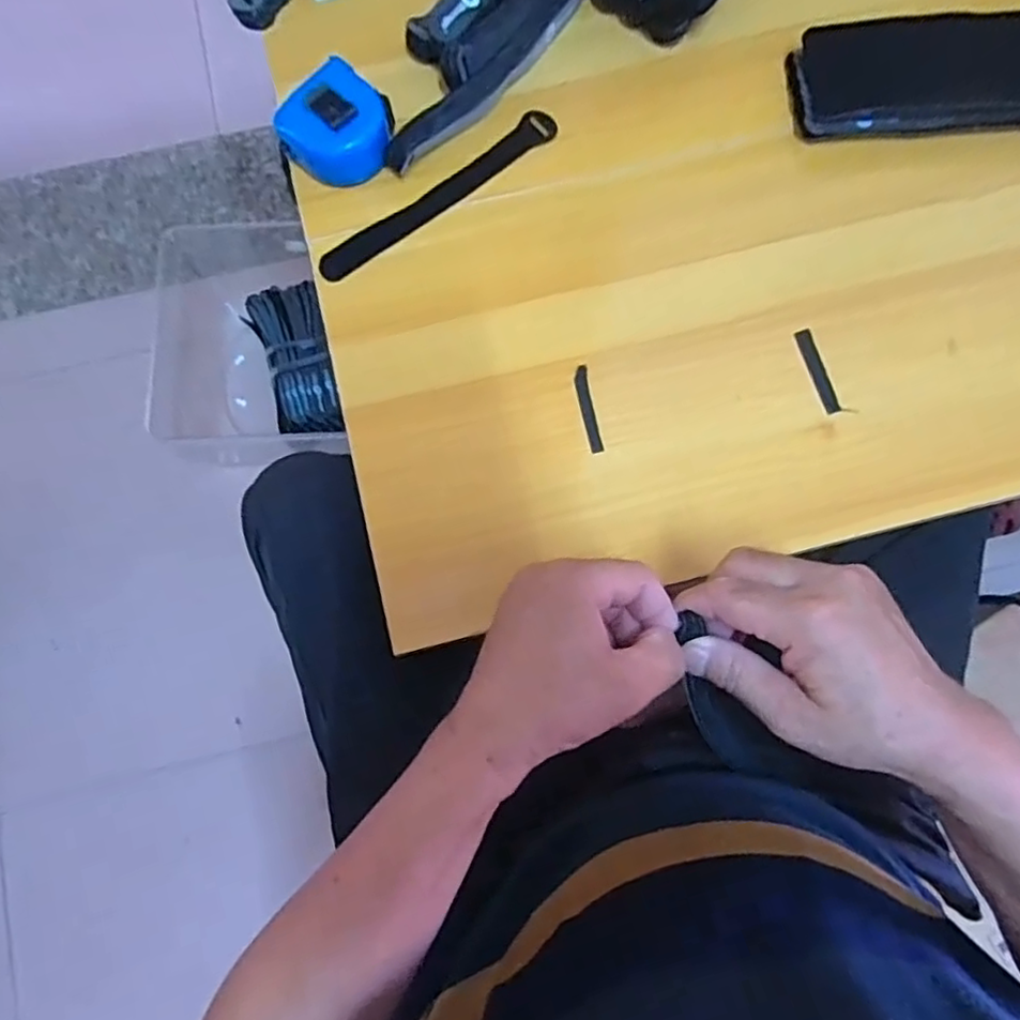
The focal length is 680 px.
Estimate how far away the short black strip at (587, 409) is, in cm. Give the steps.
Endpoints: (578, 366), (596, 454)
Physical size ≈ 5.9 cm
Apparent size = √((596 - 578)² + (454 - 366)²) = 90 px
Depth = focal length · physical size / apparent size = 680 · 5.9 / 90 = 44.6 cm
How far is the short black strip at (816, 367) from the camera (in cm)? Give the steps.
Endpoints: (800, 330), (835, 414)
Physical size ≈ 6.0 cm
Apparent size = √((835 - 800)² + (414 - 330)²) = 91 px
Depth = focal length · physical size / apparent size = 680 · 6.0 / 91 = 44.8 cm
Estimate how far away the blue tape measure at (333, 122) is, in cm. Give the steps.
Endpoints: (294, 89), (383, 169)
Physical size ≈ 8.2 cm
Apparent size = √((383 - 294)² + (169 - 89)²) = 120 px
Depth = focal length · physical size / apparent size = 680 · 8.2 / 120 = 46.5 cm
